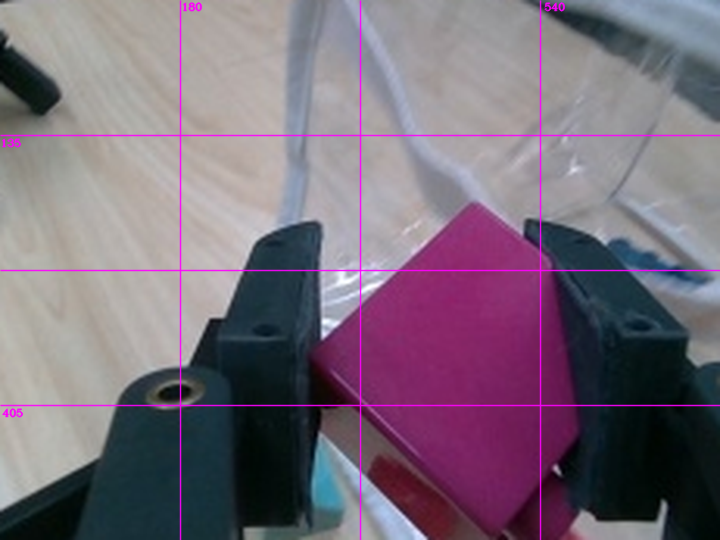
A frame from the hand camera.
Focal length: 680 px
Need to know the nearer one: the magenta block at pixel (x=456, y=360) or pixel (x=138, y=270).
magenta block at pixel (x=456, y=360)
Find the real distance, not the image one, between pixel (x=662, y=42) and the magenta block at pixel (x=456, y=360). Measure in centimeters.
9.5
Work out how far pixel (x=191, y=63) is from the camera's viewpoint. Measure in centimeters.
47.8
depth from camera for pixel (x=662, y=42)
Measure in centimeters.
13.9
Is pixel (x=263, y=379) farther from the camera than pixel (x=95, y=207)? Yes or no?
No.
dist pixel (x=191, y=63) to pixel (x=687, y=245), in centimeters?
35.0
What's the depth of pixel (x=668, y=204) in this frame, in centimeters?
42.1
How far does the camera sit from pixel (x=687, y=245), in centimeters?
39.5
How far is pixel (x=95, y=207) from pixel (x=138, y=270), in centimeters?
5.4
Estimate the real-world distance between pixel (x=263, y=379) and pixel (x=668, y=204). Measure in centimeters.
40.7
